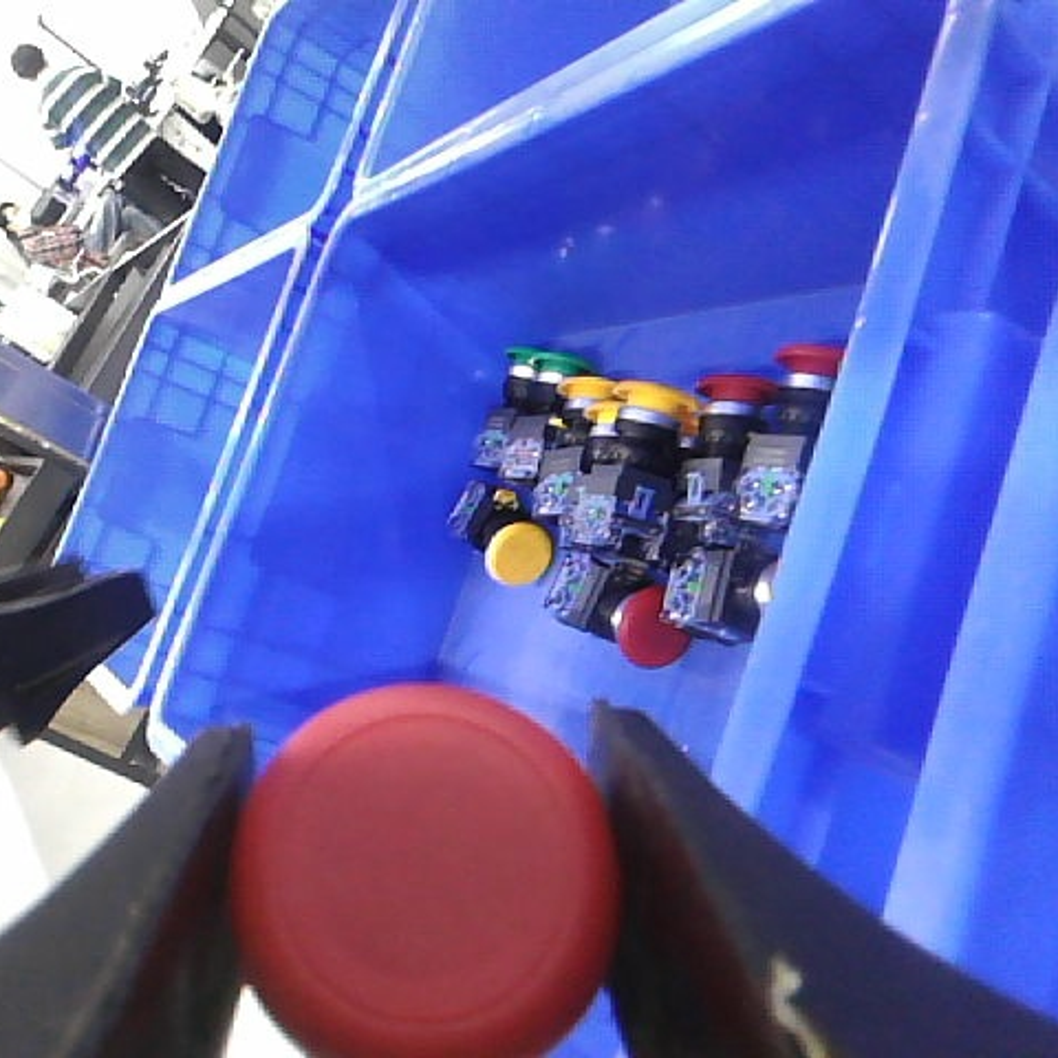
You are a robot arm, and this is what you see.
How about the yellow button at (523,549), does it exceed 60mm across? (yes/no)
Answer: No.
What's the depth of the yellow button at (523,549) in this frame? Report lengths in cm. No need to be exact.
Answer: 57cm.
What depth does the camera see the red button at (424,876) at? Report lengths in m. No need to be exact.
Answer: 0.09m.
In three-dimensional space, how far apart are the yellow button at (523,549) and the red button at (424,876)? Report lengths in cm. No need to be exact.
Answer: 49cm.
